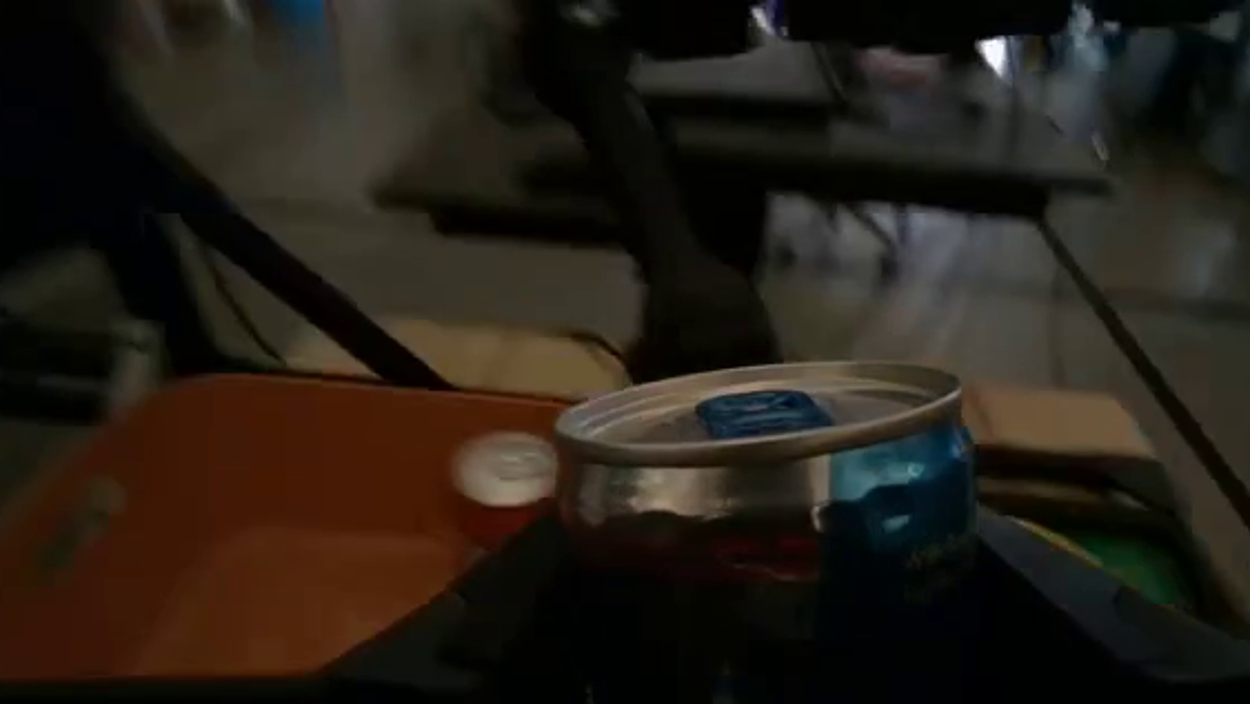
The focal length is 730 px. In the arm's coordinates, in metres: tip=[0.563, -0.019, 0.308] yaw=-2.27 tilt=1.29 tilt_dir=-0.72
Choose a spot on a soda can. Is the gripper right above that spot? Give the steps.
Soda can: at (771, 516)
Where the gripper would land: (751, 527)
Offset right in the image ≈ -0.004 m
Offset up in the image ≈ -0.025 m
Image right, in the arm's axes = (cos(yaw), sin(yaw)) = (cos(-2.27), sin(-2.27)) = (-0.644, -0.765)
Image up, in the arm's axes = (-sin(yaw), cos(yaw)) = (0.765, -0.644)
Move = offset right × image right + offset up × image up = -0.004 × (-0.644, -0.765) + (-0.025) × (0.765, -0.644) = (-0.017, 0.019) m
New position = tip + move = (0.563, -0.019) + (-0.017, 0.019) = (0.546, 0.000) m
Length of the move = √((-0.017)² + 0.019²) = 0.025 m
Lined up (within 0.02 m)? 0.025 ≥ 0.02, so no
